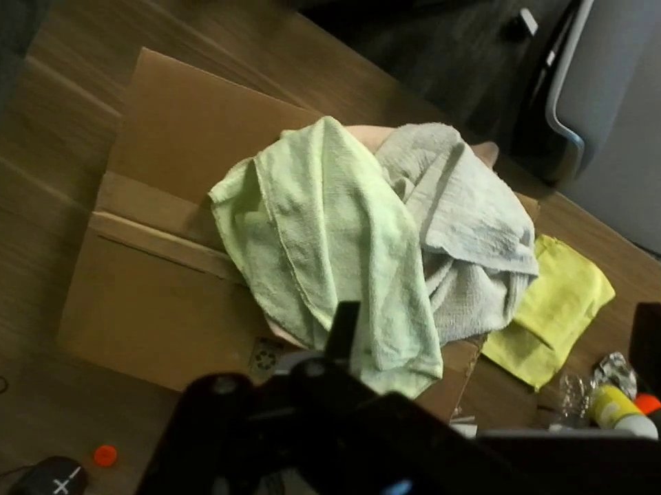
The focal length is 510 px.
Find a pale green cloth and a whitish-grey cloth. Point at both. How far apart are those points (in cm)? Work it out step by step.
Pale green cloth: at (346, 241), depth ≈ 48.2 cm
Whitish-grey cloth: at (477, 207), depth ≈ 49.0 cm
Gap in the image plane ≈ 13.0 cm
Depth gap = 49.0 − 48.2 = 0.8 cm
Distance = √(gap in the image plane² + depth gap²) = √(13.0² + 0.8²) = 13.0 cm
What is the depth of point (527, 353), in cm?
85.8
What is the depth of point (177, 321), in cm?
56.9
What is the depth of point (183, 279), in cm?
56.0
